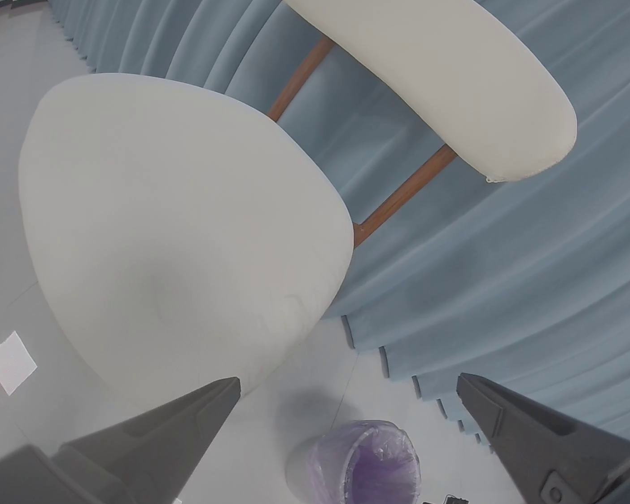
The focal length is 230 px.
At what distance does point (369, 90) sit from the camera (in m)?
0.430

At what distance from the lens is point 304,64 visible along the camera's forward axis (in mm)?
357

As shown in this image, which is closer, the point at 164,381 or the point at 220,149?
the point at 164,381

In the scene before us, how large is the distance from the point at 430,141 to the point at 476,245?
0.888ft

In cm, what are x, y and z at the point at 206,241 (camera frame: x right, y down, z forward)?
(-8.6, -0.9, 17.8)

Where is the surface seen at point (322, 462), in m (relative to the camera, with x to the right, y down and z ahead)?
(0.003, 0.364, 0.312)

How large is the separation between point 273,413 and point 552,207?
2.639ft

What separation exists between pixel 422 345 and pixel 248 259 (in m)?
0.696

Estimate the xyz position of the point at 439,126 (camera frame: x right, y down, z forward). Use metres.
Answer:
(0.159, -0.169, 0.262)

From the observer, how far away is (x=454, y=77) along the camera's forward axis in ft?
0.661

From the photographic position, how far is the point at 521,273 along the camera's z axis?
39.9 cm

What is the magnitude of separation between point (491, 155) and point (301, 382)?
0.660 m

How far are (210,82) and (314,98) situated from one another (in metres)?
0.272

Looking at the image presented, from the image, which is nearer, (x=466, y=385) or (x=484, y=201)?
(x=466, y=385)

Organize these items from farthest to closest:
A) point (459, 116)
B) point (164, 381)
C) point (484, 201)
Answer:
point (484, 201) → point (459, 116) → point (164, 381)

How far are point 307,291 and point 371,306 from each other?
55.4 centimetres

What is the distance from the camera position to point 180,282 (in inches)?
5.79

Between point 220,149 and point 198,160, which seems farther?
point 220,149

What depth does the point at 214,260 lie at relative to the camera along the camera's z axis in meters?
0.173

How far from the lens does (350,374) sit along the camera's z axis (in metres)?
0.702

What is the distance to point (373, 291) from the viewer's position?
2.032 feet

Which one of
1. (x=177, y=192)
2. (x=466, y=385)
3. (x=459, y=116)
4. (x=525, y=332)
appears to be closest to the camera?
(x=466, y=385)

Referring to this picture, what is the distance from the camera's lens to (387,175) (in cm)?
45.1
